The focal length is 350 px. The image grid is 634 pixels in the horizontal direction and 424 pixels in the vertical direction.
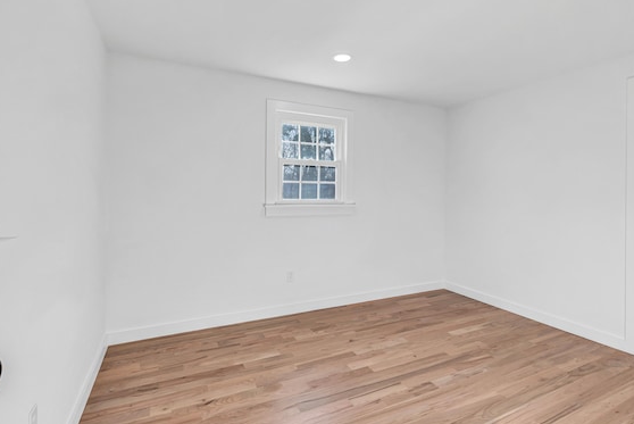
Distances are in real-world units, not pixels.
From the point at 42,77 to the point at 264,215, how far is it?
2.32 m

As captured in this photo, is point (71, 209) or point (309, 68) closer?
point (71, 209)

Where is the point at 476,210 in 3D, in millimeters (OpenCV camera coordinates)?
(1951, -13, 4281)

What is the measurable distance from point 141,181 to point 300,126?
170 centimetres

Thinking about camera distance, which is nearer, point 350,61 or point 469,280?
point 350,61

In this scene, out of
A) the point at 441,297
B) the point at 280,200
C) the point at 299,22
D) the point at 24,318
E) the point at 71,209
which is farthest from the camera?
the point at 441,297

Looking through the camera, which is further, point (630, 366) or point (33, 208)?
point (630, 366)

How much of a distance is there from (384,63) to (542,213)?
218 centimetres

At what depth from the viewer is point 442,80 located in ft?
11.7

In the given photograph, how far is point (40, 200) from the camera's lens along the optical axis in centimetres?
141

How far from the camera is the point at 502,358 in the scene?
274 centimetres

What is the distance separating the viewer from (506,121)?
3885mm

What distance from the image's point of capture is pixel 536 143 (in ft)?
11.7

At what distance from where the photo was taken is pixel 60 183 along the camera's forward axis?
65.8 inches

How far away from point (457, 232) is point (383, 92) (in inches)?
79.4

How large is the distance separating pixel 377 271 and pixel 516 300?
153 cm

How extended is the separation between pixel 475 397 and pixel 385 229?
2.33 m

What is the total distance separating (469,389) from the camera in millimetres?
2295

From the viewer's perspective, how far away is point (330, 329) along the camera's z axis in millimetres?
3345

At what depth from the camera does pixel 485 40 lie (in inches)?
104

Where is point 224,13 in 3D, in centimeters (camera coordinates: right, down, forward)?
(-60, -129, 231)

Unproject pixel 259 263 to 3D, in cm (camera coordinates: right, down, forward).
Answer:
(-58, 52, 358)

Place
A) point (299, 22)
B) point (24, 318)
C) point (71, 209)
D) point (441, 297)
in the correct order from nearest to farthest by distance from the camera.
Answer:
point (24, 318)
point (71, 209)
point (299, 22)
point (441, 297)
